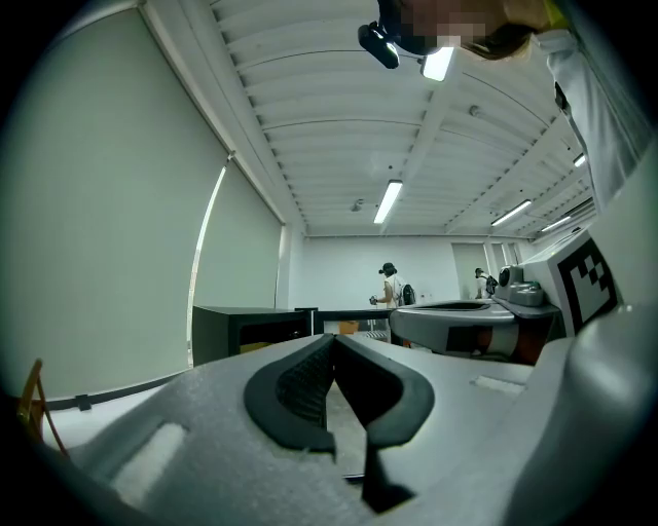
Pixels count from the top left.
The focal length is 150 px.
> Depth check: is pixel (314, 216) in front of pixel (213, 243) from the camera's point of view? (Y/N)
N
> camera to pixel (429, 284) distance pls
Roughly 3.42 meters
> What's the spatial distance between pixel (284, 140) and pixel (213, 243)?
Roughly 1.41 meters
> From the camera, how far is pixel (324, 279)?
Roughly 3.53 meters
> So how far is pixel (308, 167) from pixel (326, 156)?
Roughly 0.31 meters
